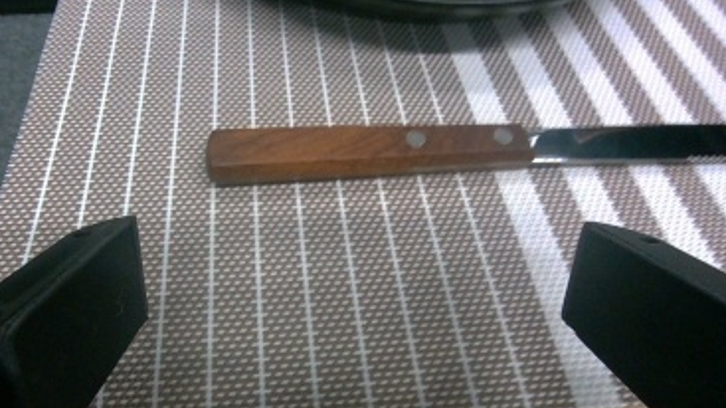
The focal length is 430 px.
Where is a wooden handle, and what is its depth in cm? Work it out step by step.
Position in the image: (287, 155)
Edges: (208, 157), (530, 148)
Apparent span = √((530 − 208)² + (157 − 148)²) = 322 px
Real span ≈ 10.0 cm
Depth = focal length × real span ÷ apparent span = 430 × 10.0 ÷ 322 = 13.4 cm
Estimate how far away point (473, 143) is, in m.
0.134
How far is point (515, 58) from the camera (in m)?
0.165
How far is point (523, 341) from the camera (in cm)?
11.2
